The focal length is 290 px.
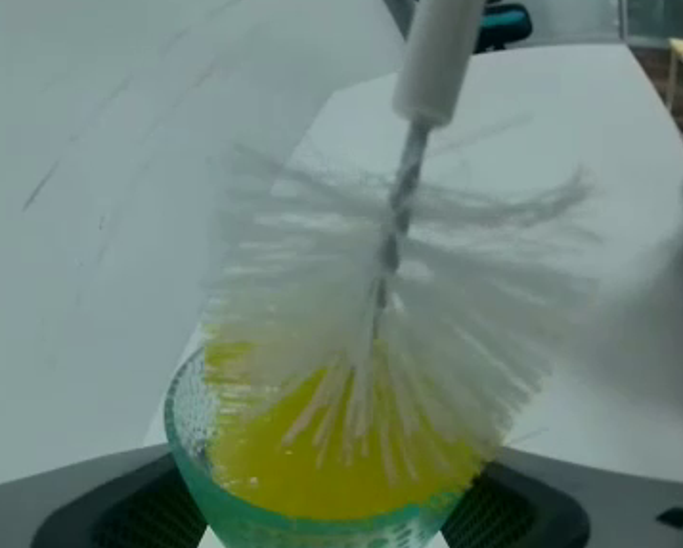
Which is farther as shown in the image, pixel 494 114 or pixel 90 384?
pixel 90 384

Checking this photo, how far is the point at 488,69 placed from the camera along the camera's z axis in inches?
16.30

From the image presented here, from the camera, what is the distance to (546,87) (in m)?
0.336

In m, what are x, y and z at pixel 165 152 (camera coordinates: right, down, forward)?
(-0.354, -0.258, 0.514)

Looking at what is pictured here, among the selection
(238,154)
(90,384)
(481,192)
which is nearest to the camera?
(481,192)

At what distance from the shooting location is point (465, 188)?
31.2 centimetres

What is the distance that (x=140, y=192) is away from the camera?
19.02 inches

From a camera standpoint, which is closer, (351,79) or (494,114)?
(494,114)

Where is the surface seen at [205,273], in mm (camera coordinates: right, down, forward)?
(-309, -6, 616)

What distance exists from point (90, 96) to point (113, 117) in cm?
6.0

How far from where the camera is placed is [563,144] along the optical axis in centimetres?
27.9

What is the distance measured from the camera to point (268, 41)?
682mm

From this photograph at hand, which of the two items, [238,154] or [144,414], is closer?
[144,414]

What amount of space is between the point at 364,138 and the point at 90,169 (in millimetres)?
485

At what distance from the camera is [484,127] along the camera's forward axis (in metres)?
0.348

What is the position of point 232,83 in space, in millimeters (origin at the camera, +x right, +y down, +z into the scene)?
(-255, -471, 615)

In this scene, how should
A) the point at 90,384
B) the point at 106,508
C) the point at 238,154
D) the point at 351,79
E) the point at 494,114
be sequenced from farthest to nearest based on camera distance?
the point at 351,79 → the point at 238,154 → the point at 90,384 → the point at 494,114 → the point at 106,508

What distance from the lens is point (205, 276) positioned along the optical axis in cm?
61.5

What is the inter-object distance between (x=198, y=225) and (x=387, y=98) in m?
0.463

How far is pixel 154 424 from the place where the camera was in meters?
0.335

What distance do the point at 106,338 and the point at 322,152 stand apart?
0.534 metres

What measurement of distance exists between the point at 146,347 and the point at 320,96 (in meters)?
0.880

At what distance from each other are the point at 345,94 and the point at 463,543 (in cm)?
71.1
